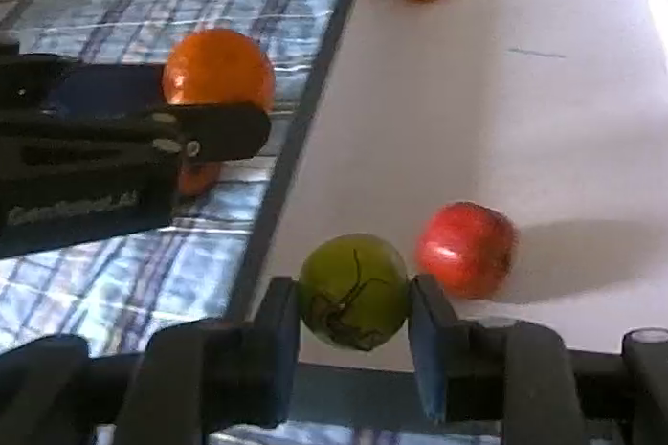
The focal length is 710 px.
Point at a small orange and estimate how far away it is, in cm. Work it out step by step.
Location: (217, 64)
Endpoints: (165, 64), (273, 71)
Size in pixels = sqrt((273 - 165)**2 + (71 - 64)**2) = 108 px
Actual size ~ 3.8 cm
Distance = focal length * actual size / size in pixels = 710 * 3.8 / 108 = 25.0 cm
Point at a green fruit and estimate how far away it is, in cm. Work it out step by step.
Location: (355, 298)
Endpoints: (354, 234), (354, 348)
Size in pixels = 348 - 234 = 114 px
Actual size ~ 2.4 cm
Distance = focal length * actual size / size in pixels = 710 * 2.4 / 114 = 14.9 cm
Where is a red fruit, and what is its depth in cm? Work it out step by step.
Location: (467, 246)
Endpoints: (425, 228), (509, 270)
Size in pixels = sqrt((509 - 425)**2 + (270 - 228)**2) = 94 px
Actual size ~ 3.4 cm
Distance = focal length * actual size / size in pixels = 710 * 3.4 / 94 = 25.7 cm
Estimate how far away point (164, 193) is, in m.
0.163
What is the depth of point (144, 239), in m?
0.321
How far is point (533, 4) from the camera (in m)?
0.402
